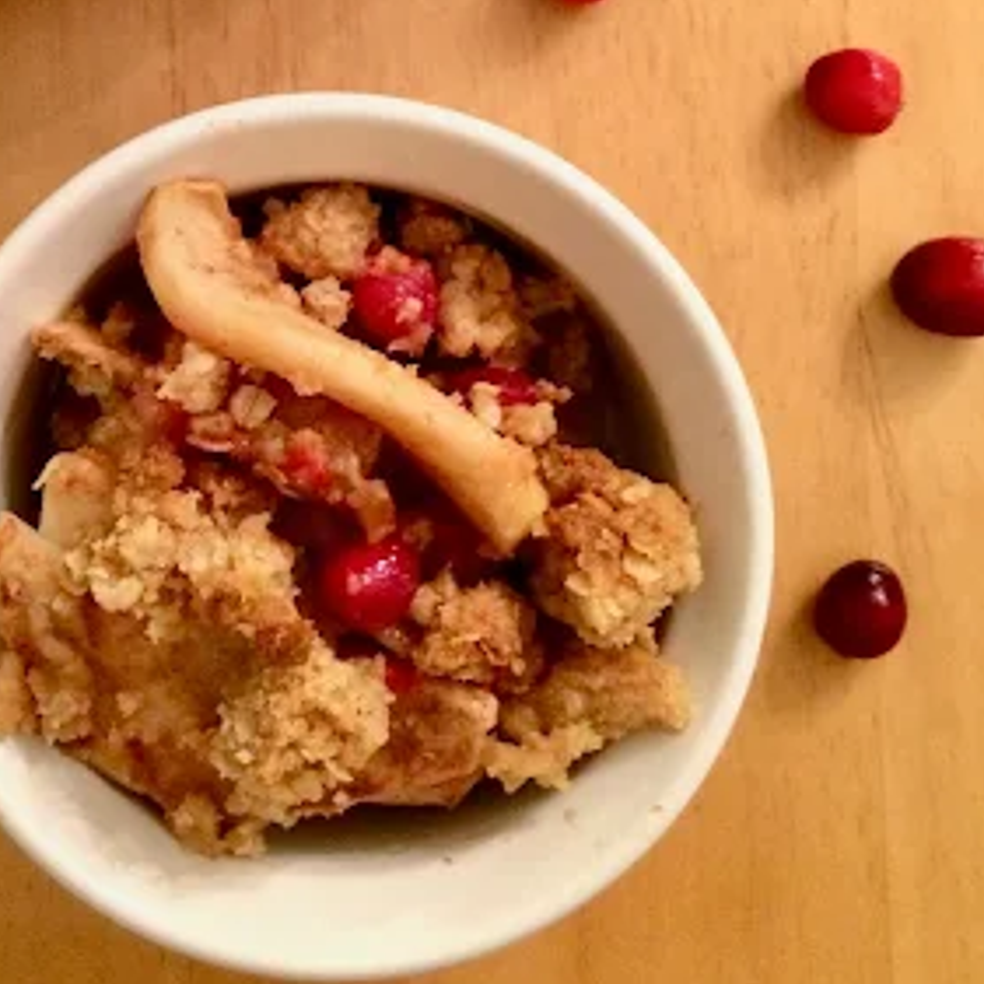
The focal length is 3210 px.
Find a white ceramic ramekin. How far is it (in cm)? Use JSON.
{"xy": [404, 852], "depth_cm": 35.4}
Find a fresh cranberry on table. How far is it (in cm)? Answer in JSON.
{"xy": [961, 285], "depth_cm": 38.2}
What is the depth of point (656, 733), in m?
0.348
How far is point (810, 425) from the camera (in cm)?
38.9
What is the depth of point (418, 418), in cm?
34.2
